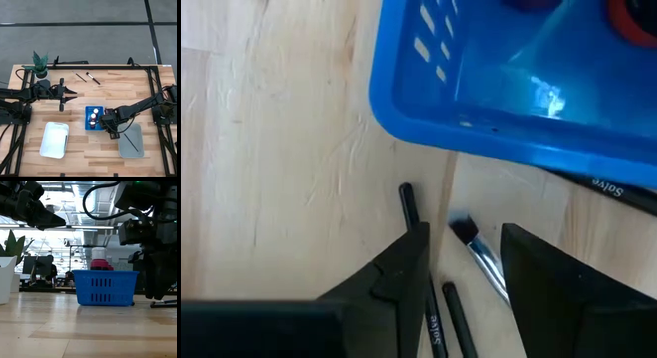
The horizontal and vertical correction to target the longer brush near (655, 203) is 6.9 cm right and 0.8 cm up.
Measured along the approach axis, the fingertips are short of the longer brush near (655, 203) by 1.0 cm.
